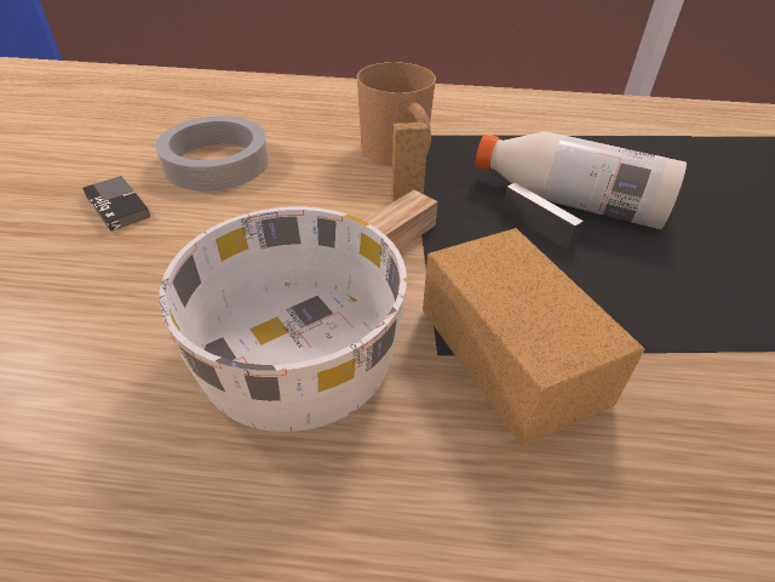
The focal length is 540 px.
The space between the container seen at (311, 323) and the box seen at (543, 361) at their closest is 22 millimeters.
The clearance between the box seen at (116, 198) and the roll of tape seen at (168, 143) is 33 millimeters.
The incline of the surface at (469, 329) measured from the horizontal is 90°.
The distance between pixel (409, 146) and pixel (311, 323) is 170 millimeters.
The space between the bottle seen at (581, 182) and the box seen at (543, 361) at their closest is 106 millimeters.
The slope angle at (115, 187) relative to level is 0°.
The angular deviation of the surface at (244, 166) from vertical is 1°.
